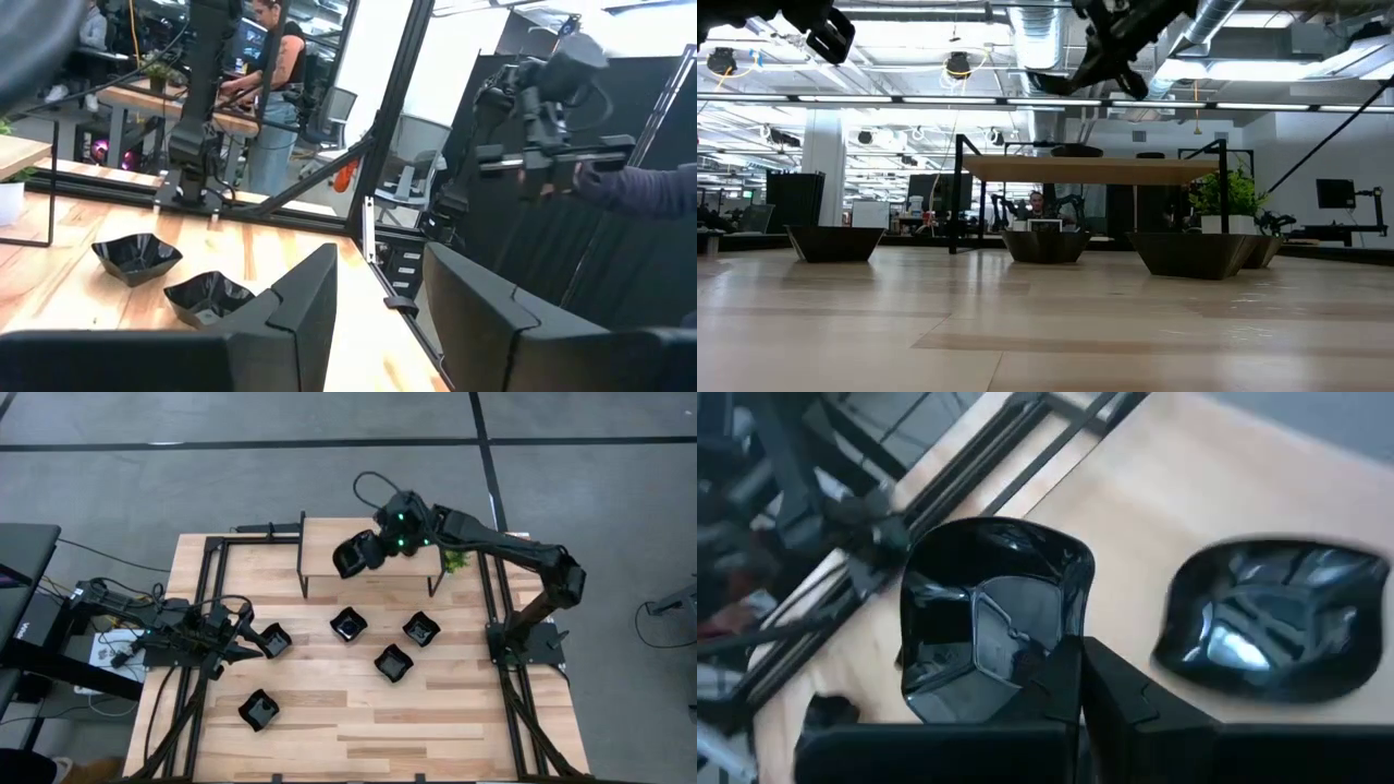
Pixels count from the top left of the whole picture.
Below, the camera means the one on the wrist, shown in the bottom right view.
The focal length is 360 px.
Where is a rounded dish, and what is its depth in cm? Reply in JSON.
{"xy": [1270, 620], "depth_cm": 17.4}
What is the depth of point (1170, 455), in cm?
26.4
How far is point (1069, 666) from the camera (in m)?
0.084
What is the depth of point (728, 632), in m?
0.541
